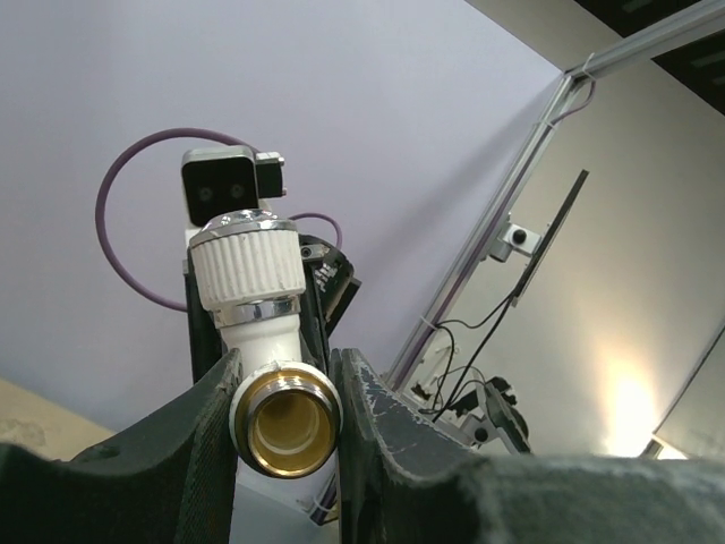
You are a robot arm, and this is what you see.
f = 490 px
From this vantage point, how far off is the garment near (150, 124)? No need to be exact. The camera can't see the garment from here.
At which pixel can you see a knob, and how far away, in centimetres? (247, 263), 15 cm
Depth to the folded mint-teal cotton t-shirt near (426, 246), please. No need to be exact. I can't see the folded mint-teal cotton t-shirt here.
